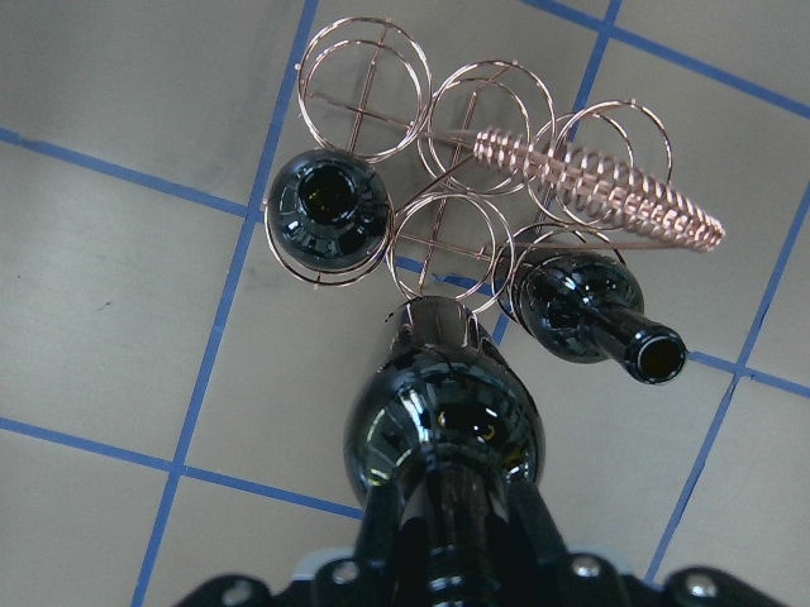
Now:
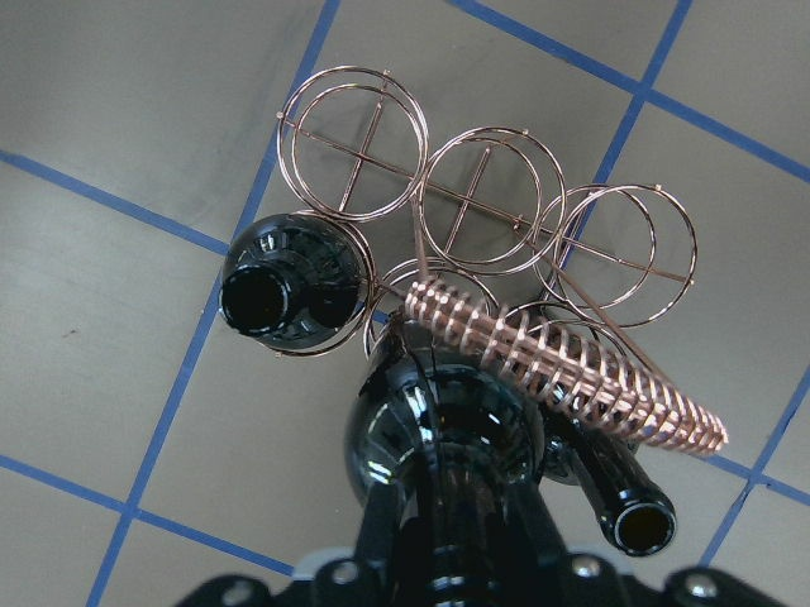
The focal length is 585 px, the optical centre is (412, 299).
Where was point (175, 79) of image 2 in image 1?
[181, 55]
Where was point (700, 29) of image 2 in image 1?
out of view
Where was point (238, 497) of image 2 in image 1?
[278, 443]
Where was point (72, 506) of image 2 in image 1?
[122, 471]
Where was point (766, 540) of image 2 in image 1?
[757, 427]
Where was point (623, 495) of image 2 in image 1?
[638, 336]
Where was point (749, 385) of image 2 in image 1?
[727, 286]
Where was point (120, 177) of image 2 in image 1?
[139, 153]
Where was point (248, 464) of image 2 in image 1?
[284, 411]
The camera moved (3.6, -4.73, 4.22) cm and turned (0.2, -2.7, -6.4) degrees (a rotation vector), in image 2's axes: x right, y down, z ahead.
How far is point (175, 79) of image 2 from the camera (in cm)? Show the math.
Same point in image 1: (181, 55)
Lens distortion: small
Without the rotation = (181, 55) rotated by (-0.2, 2.7, 6.4) degrees = (240, 39)
Disparity in x = 240 - 175 = 65 px
Pixels from centre = 240 - 412 = -172 px
Depth = (focal length * move right - pixels from centre * move ahead) / disparity = (585 * 3.6 - (-172) * 4.22) / 65 = (2106 - (-725.84)) / 65 = 2831.84 / 65 = 43.6 cm
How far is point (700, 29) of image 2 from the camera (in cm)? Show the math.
Same point in image 1: out of view, so can't triangulate
Depth ~ 43.3 cm
